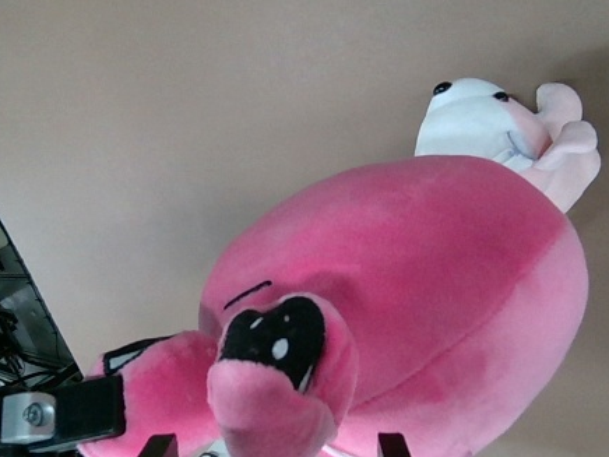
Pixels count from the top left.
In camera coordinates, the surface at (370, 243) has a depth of 20.7 cm.
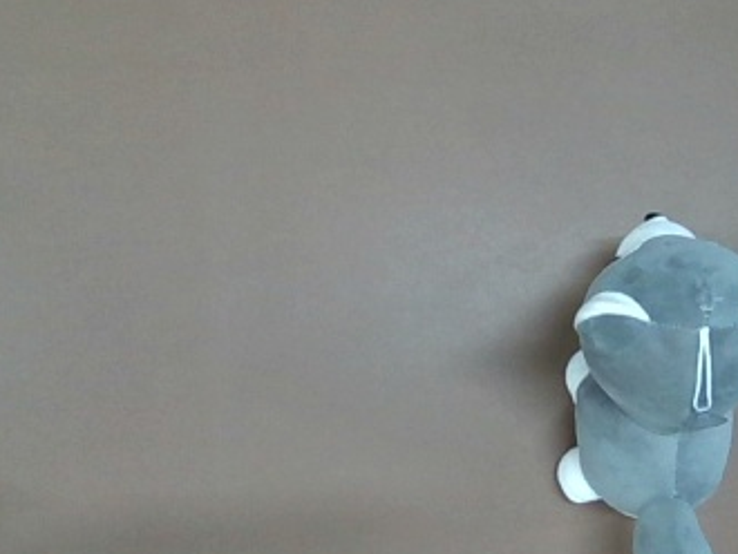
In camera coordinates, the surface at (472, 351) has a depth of 62.0 cm.
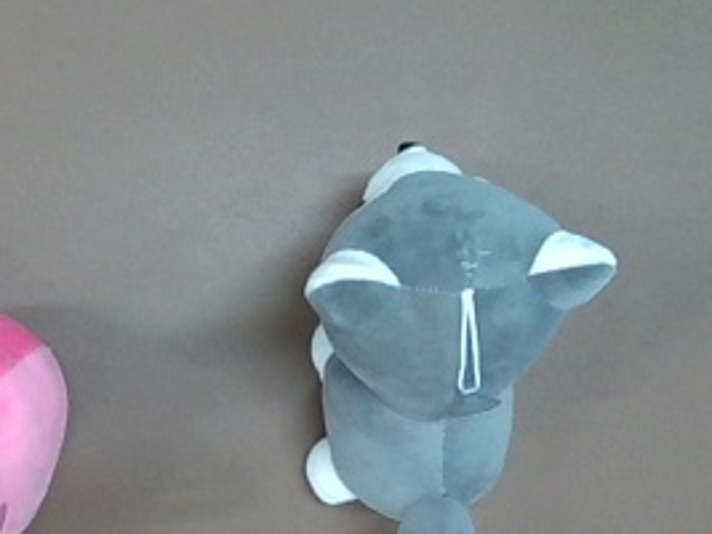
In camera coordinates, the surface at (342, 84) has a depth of 61.9 cm.
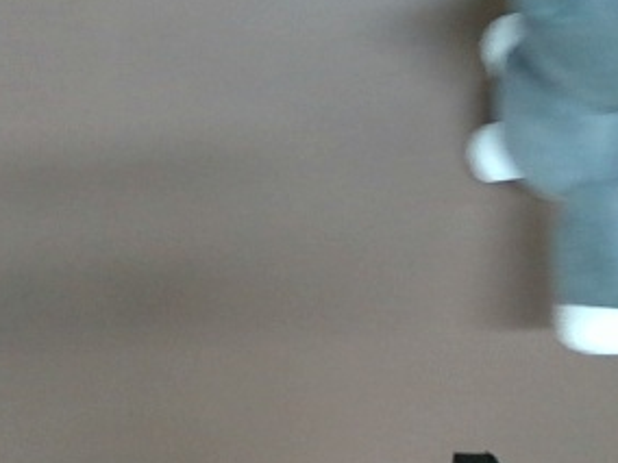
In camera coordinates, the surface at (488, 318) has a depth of 59.6 cm.
